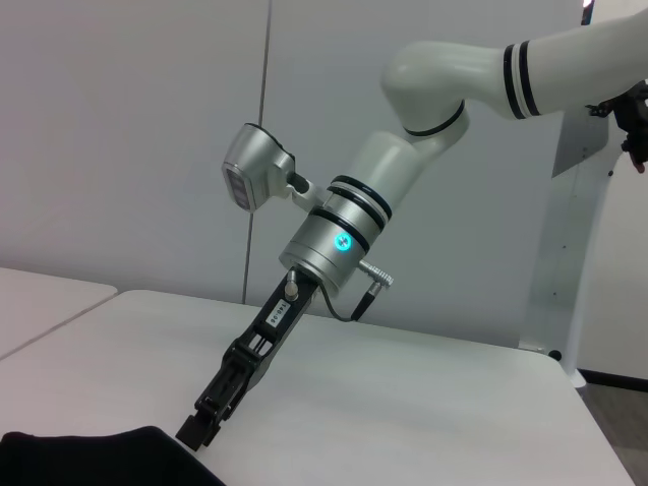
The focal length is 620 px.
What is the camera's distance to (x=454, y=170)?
79.2 cm

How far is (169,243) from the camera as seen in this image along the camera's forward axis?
0.86 metres

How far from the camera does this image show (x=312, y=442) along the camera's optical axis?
1.669 feet

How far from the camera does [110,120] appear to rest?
0.84 meters

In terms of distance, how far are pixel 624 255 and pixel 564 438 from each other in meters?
1.82

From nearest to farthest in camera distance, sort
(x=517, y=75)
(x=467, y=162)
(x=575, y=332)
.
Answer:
1. (x=517, y=75)
2. (x=467, y=162)
3. (x=575, y=332)

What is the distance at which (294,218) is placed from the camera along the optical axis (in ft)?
2.74

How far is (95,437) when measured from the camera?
0.46 meters

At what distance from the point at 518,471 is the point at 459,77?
0.32 m

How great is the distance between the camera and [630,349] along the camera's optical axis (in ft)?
7.39

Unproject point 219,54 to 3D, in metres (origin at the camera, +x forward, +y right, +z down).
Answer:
(0.806, -0.136, -0.245)

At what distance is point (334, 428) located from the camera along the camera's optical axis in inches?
21.09

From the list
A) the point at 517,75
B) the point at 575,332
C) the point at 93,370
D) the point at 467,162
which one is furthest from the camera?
the point at 575,332

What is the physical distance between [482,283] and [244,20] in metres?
0.46

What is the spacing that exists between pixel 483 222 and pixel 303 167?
0.24 meters

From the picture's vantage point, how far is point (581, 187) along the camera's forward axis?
1942 millimetres

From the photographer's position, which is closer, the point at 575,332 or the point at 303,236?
the point at 303,236

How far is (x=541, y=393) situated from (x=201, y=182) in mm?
496

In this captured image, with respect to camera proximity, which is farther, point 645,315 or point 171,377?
point 645,315

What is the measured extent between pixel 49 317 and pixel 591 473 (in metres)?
0.58

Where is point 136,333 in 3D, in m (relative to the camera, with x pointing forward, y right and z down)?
(0.697, -0.210, 0.103)

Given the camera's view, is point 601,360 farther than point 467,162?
Yes

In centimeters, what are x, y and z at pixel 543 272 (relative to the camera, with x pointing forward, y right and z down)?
(200.9, 70.5, 9.7)
